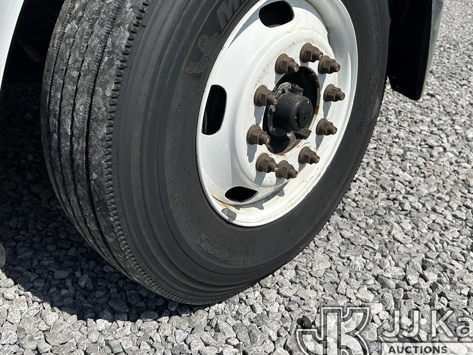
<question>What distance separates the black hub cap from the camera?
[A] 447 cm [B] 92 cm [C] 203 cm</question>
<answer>[C] 203 cm</answer>
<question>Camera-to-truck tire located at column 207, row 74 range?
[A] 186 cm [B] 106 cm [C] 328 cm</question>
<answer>[A] 186 cm</answer>
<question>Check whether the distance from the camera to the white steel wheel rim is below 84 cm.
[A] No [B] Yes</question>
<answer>[A] No</answer>
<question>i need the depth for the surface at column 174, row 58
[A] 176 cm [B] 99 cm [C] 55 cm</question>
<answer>[A] 176 cm</answer>
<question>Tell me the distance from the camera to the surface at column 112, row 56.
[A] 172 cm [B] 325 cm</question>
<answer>[A] 172 cm</answer>
